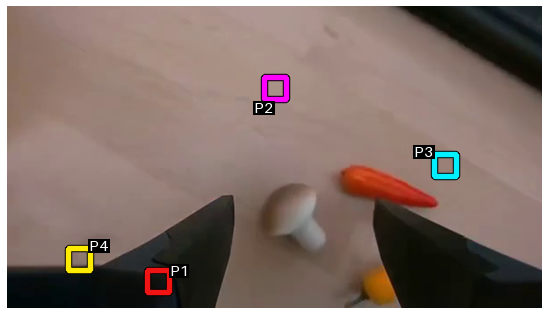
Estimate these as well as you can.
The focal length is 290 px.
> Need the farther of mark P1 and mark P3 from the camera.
mark P3
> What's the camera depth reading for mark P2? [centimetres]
~15.4 cm
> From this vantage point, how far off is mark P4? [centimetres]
~13.5 cm
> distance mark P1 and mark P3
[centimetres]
~15.2 cm
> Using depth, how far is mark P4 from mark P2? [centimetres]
~12.5 cm
